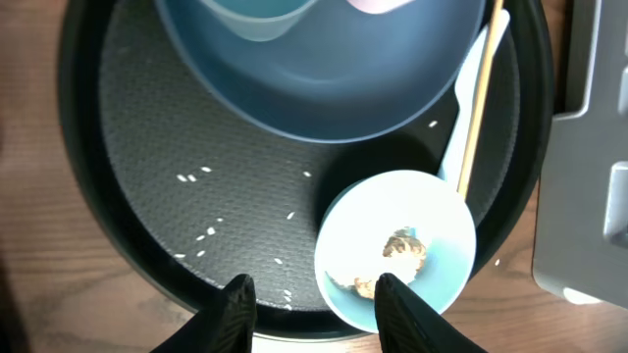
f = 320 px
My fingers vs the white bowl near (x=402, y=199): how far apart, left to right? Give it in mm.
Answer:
68 mm right
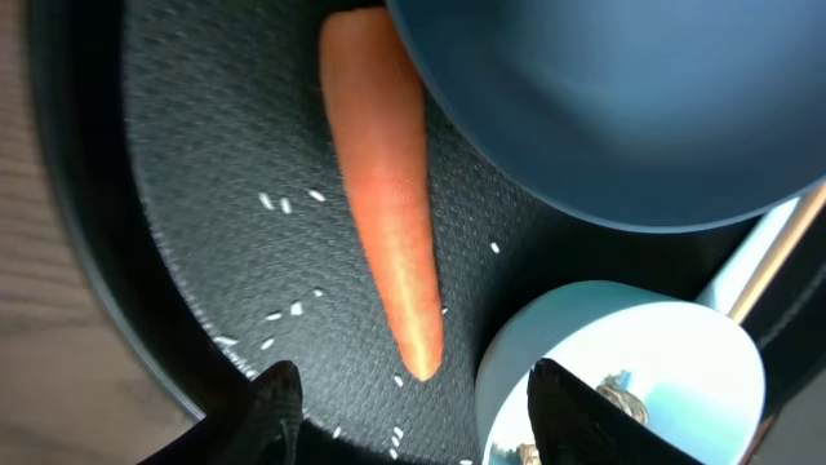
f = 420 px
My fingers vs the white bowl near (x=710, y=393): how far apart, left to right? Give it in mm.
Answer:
131 mm right
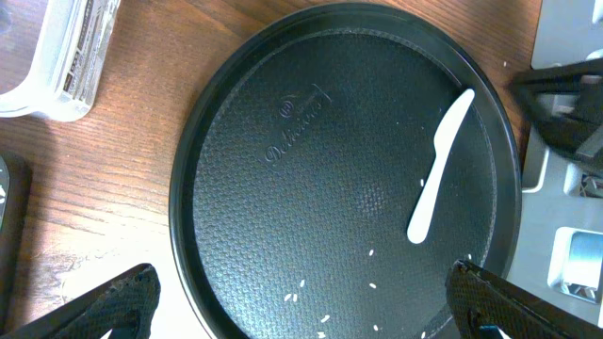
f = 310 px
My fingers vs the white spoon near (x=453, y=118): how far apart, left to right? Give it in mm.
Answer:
160 mm right
